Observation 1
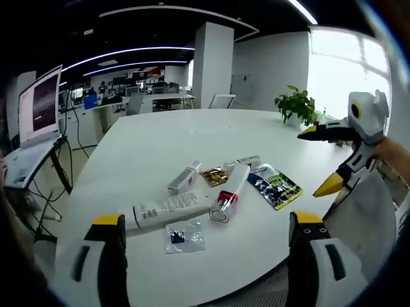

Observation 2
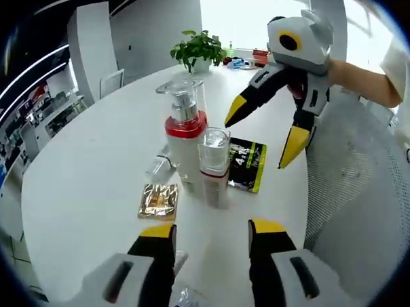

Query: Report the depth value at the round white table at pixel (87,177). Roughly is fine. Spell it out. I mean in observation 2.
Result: Twenty-six centimetres
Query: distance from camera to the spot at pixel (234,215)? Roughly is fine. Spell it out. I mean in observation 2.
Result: Nineteen centimetres
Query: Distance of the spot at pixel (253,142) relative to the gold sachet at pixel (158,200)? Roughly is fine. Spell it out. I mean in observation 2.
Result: Twenty-two centimetres
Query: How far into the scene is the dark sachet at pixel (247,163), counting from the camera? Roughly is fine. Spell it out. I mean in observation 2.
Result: Twenty-six centimetres
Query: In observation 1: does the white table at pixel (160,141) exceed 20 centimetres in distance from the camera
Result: Yep
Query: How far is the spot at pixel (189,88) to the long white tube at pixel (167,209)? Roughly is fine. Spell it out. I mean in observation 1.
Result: Five hundred thirty-seven centimetres
